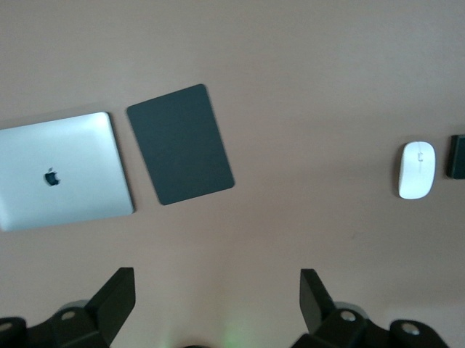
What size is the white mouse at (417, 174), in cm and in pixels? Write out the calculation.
True span ≈ 11.0 cm
Edges: (417, 141), (417, 198)
Span in the image = 198 - 141 = 57 px
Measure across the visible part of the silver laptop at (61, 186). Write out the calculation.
True span ≈ 21.4 cm
Edges: (52, 121), (67, 223)
Span in the image = √((67 - 52)² + (223 - 121)²) = 103 px
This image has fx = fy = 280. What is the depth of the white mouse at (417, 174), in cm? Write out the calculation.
Distance from the camera = focal length · true span / span in the image = 280 · 11.0 / 57 = 54.0 cm
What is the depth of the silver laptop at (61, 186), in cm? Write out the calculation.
Distance from the camera = focal length · true span / span in the image = 280 · 21.4 / 103 = 58.2 cm
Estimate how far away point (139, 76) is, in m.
0.523
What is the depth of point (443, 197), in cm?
55.8
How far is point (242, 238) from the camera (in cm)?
59.9
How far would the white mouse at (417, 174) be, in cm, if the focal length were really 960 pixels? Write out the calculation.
Distance from the camera = focal length · true span / span in the image = 960 · 11.0 / 57 = 185.3 cm
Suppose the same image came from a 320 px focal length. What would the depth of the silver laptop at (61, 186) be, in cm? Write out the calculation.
Distance from the camera = focal length · true span / span in the image = 320 · 21.4 / 103 = 66.5 cm
